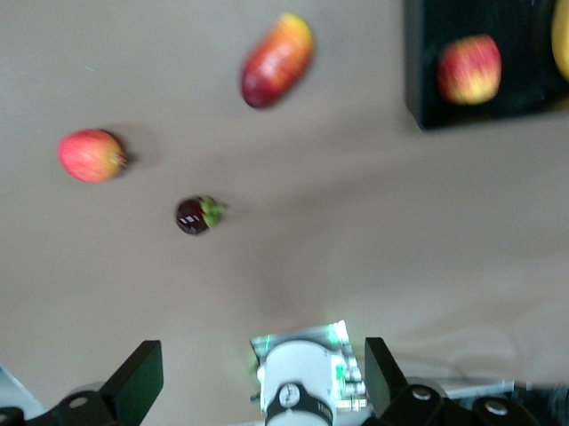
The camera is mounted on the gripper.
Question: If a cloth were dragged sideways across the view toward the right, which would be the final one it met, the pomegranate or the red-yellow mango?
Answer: the red-yellow mango

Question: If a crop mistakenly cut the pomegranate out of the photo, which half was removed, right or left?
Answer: left

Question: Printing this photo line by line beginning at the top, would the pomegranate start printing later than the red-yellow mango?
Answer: yes

